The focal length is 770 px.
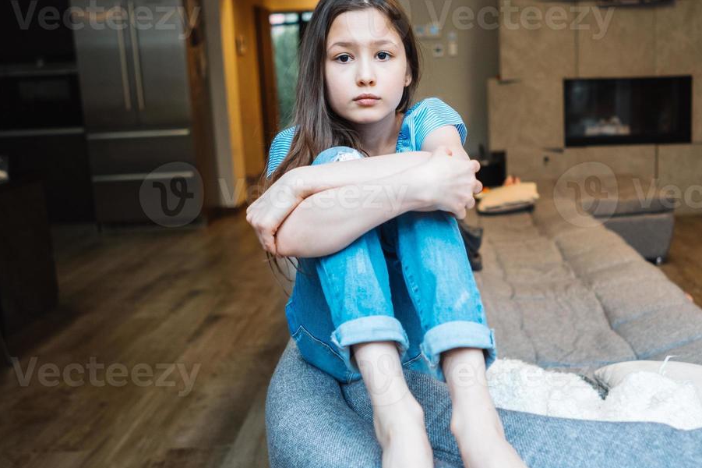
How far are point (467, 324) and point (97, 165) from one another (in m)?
5.49

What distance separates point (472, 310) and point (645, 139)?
489cm

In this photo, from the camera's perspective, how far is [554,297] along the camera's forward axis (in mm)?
2423

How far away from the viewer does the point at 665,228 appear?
397 centimetres

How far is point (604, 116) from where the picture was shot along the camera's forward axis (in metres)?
5.54

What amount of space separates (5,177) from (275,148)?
8.61 ft

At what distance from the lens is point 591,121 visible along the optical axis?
5.55m

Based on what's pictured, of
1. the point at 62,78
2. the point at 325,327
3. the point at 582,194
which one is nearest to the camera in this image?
the point at 325,327

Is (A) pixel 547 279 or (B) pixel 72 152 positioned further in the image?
(B) pixel 72 152

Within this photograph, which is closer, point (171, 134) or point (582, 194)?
point (582, 194)

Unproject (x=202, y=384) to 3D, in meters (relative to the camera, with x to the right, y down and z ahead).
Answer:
(-0.52, 0.54, 2.85)

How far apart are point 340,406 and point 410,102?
2.33ft

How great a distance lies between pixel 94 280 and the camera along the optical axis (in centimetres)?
454

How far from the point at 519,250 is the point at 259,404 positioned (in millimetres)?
1194

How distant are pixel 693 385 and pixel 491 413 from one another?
1.97 feet

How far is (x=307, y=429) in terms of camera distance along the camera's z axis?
1.03 metres

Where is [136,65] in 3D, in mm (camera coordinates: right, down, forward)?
(-1585, -1262, 5933)

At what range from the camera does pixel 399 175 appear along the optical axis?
1.14m

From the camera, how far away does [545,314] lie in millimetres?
2255

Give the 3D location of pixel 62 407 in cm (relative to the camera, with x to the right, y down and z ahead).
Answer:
(-97, 59, 275)

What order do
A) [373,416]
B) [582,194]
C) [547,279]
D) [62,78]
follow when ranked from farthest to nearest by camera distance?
[62,78] > [582,194] > [547,279] > [373,416]

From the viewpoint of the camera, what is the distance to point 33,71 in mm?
6294

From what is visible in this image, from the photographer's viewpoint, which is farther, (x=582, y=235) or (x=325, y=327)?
(x=582, y=235)
